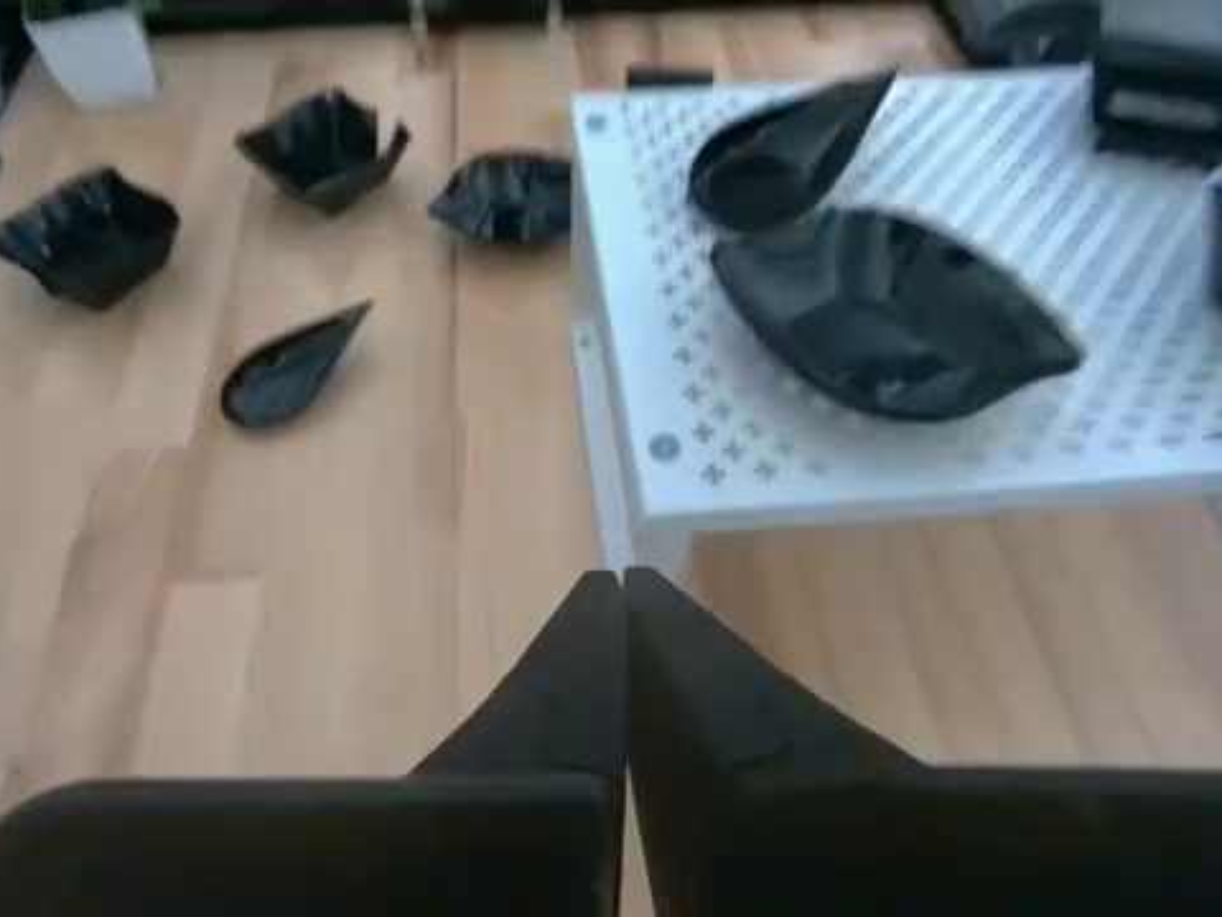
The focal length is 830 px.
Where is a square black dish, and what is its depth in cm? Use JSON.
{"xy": [87, 238], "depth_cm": 47.2}
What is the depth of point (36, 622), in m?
0.370
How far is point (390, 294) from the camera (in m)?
0.486
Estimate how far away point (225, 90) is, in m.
0.608
